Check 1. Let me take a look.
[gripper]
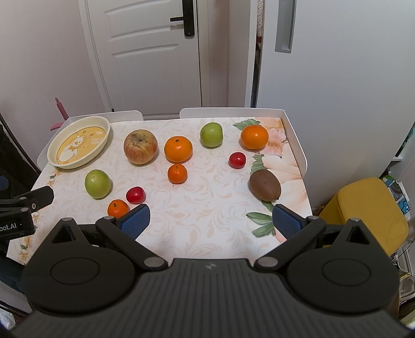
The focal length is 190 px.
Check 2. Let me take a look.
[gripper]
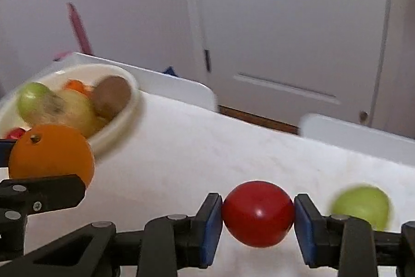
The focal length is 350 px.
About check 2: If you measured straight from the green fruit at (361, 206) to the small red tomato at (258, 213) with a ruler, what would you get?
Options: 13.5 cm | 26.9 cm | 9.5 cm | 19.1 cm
13.5 cm
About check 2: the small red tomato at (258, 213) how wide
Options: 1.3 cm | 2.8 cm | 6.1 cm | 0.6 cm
2.8 cm
